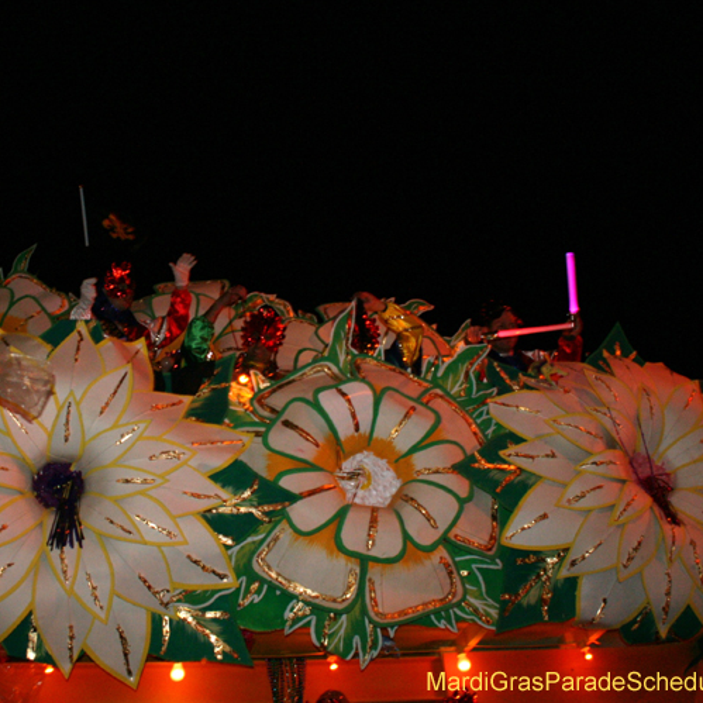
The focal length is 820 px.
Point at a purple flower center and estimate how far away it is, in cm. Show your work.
Position in the image: (62, 502)
Edge pixels: (54, 462), (69, 547)
Size in the image = √((69 - 54)² + (547 - 462)²) = 86 px
Physical size ≈ 36.8 cm
Depth = focal length × physical size / size in the image = 820 × 36.8 / 86 = 350.9 cm
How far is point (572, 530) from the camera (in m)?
3.920
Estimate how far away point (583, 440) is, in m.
4.057
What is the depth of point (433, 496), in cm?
372.6
